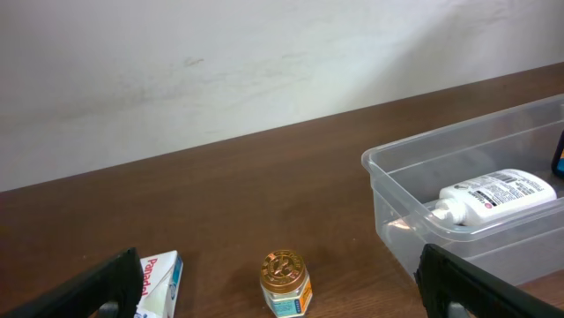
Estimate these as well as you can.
<question>Q: lateral offset of the container near column 285, row 275 from the end effector's fingertips. [millimetres]</question>
<answer>2 mm to the right.</answer>
<question>By how much should the gripper move forward to bring its tips level with the container near column 285, row 275?
a) 100 mm
b) 160 mm</question>
<answer>a) 100 mm</answer>
<question>The container near column 285, row 275 relative to the end effector axis, up/down, as seen from the wrist camera?
a) 118 mm down
b) 118 mm up</question>
<answer>a) 118 mm down</answer>
